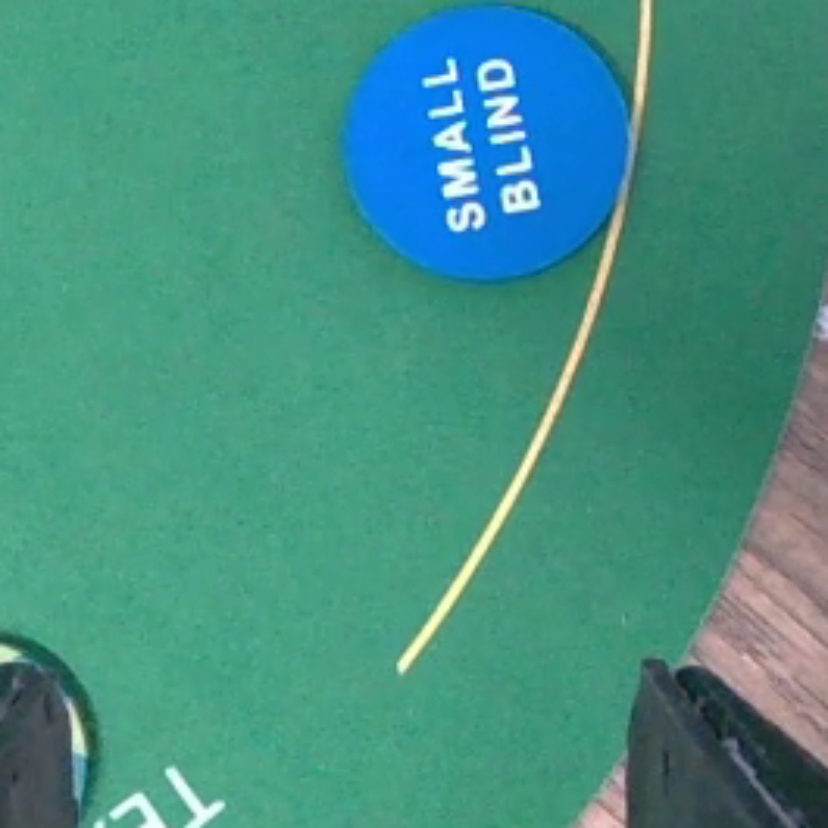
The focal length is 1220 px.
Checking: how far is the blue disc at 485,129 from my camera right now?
Its depth is about 21.0 cm.

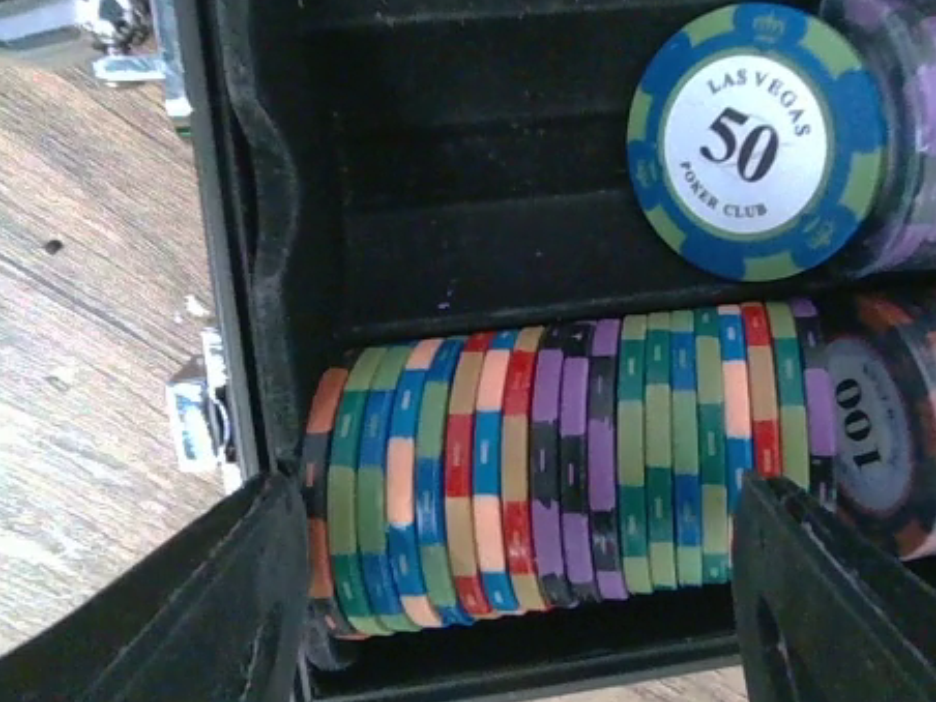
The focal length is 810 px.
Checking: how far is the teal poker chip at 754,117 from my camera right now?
Its depth is about 11.3 cm.

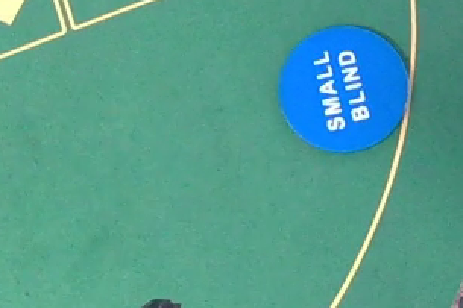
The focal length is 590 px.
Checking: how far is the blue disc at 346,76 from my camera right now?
Its depth is about 22.5 cm.

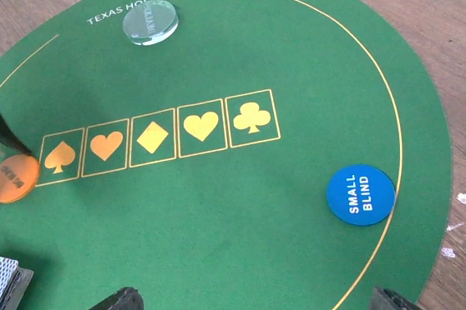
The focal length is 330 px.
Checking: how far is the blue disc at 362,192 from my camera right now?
Its depth is about 24.0 cm.

